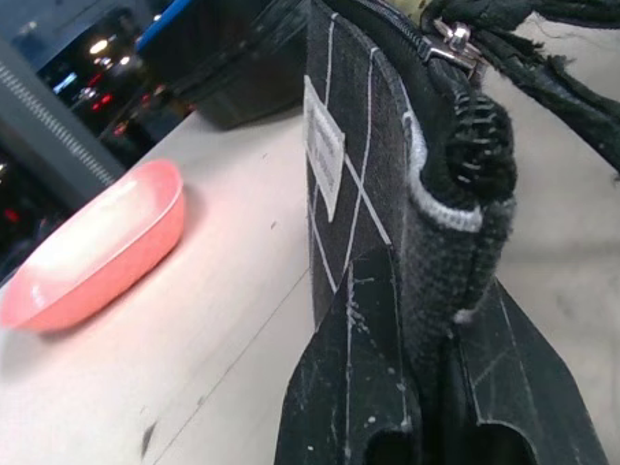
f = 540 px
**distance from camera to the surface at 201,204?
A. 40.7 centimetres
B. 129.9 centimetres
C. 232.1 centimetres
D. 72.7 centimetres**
A

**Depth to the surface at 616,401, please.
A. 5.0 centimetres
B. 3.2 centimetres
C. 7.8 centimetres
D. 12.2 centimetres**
D

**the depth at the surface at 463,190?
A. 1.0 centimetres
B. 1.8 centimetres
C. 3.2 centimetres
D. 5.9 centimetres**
D

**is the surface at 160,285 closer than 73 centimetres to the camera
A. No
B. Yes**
B

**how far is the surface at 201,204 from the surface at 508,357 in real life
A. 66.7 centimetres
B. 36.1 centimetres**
B

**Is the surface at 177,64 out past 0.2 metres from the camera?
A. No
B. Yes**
B

